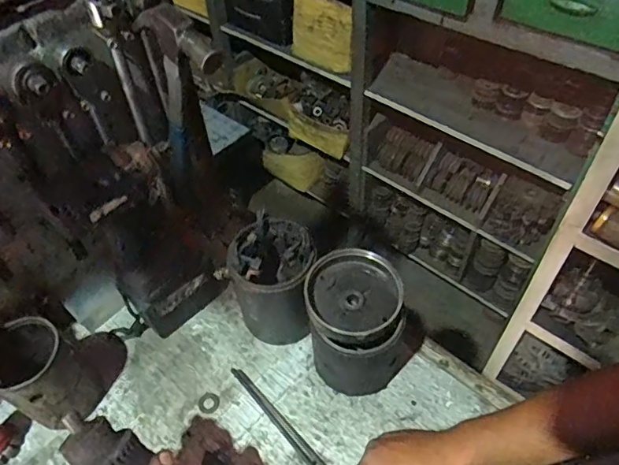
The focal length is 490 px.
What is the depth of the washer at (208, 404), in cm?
63.0
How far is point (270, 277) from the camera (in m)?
0.602
